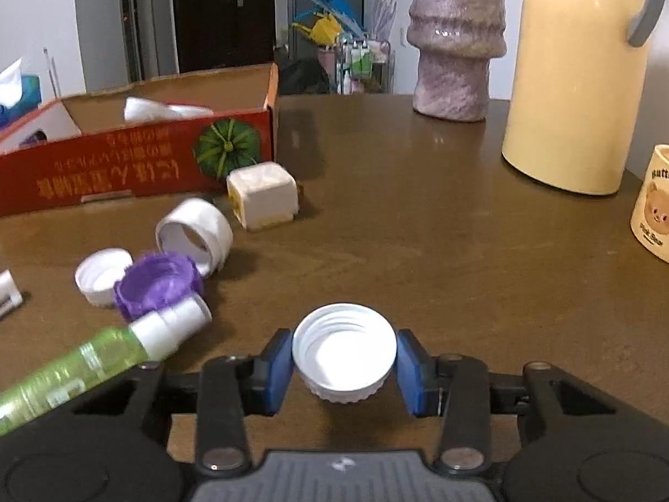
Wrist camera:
(1) Which piece, right or left, would the mauve vase land in if the picture were sliced top to bottom at a point between the mauve vase and the small white cap at pixel 98,274?
A. left
B. right
Solution: B
(2) Which would a lidar pulse from the camera bounce back from later: the mauve vase or the yellow thermos jug?
A. the mauve vase
B. the yellow thermos jug
Solution: A
(3) Seen from behind a backlit sign showing this photo, does the mauve vase appear to the left or right of the small white cap at pixel 98,274?
A. left
B. right
Solution: A
(4) Sorting the image centre and the red cardboard box at pixel 125,170 by x descending, which comes first, the centre or the object?
A. the centre
B. the object
Solution: A
(5) Does moving the yellow thermos jug to the image centre require decreasing its x-coordinate?
A. yes
B. no
Solution: A
(6) Would a person facing the camera see the purple ribbed cap at pixel 159,284 to the right of the white threaded cap at pixel 344,359?
A. no
B. yes
Solution: B
